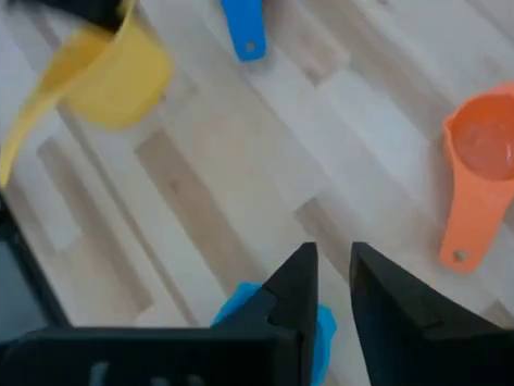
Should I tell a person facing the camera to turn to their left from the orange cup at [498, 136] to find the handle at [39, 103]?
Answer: no
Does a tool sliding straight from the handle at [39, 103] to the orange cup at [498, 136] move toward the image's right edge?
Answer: yes
